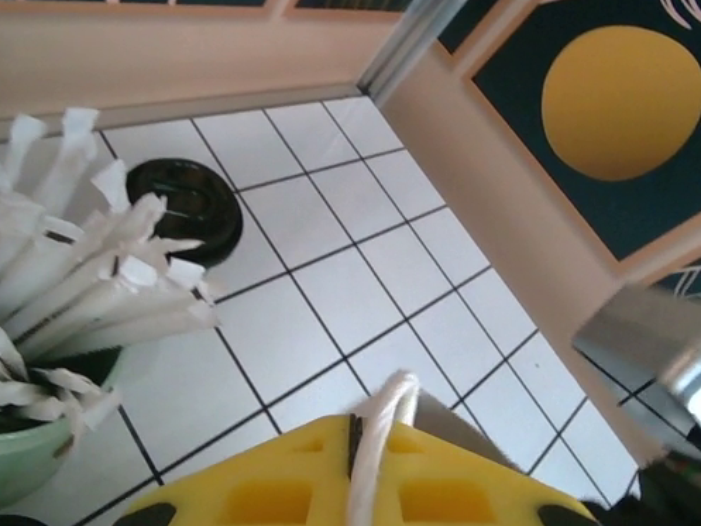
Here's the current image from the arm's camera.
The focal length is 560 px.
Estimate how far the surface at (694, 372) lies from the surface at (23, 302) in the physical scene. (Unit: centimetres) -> About 24.8 cm
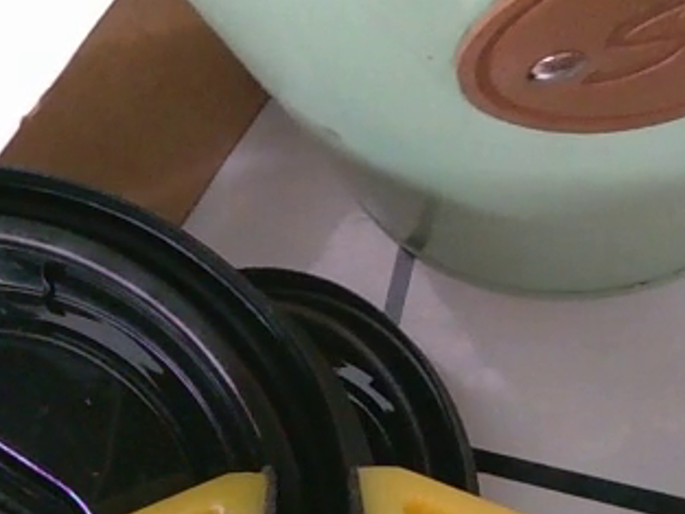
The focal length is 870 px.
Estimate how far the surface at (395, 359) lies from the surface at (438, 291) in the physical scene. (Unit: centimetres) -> About 4.1 cm
